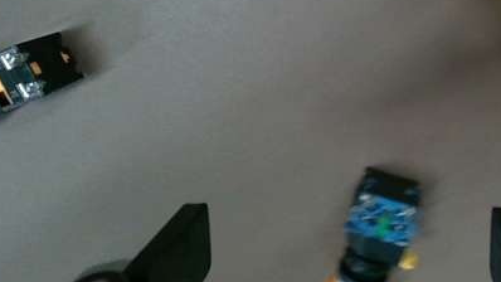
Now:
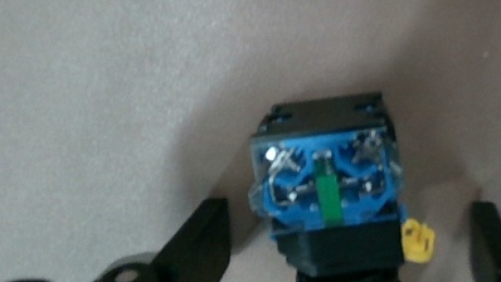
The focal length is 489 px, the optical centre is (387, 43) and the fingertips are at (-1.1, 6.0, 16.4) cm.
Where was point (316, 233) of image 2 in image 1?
[368, 238]
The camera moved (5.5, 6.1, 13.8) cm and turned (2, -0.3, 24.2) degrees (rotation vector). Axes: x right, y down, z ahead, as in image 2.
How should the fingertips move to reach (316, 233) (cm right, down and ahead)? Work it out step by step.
Same point in image 1: (368, 238)
Lens distortion: small
With the camera's turn undone = (368, 238) rotated by (-2, 0.3, -24.2) degrees = (457, 248)
Shift in x = 457 − 316 = 141 px
Pixels from centre = 457 − 387 = 70 px
Depth = (focal length × move right − pixels from centre × move ahead) / shift = (489 × 5.5 − 70 × 13.8) / 141 = (2689.5 − 966) / 141 = 1723.5 / 141 = 12.2 cm
Right of the camera = (x − centre x) × depth / focal length = (316 − 387) × 12.2 / 489 = -1.8 cm
Down from the camera = (y − centre y) × depth / focal length = (233 − 43) × 12.2 / 489 = 4.7 cm
Offset = (right, down, depth) − fingertips = (-1.8, 4.7, 12.2) − (-1.1, 6.0, 16.4) = (-0.7, -1.3, -4.2) cm
Between the fingers? maybe
